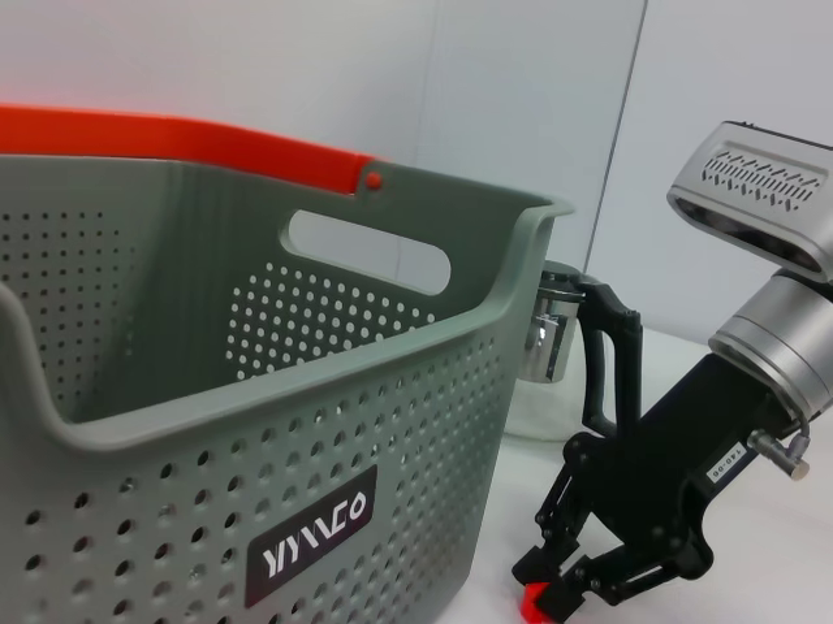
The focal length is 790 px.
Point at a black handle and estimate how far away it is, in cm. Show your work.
Position in the image: (603, 315)
Edges: (586, 359), (641, 357)
Size in the image = sqrt((641 - 586)**2 + (359 - 357)**2) = 55 px
Physical size ~ 4.0 cm
Depth = focal length * physical size / size in the image = 790 * 4.0 / 55 = 57.5 cm
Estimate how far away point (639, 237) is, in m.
0.941
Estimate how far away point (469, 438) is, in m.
0.321
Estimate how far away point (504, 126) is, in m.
0.740
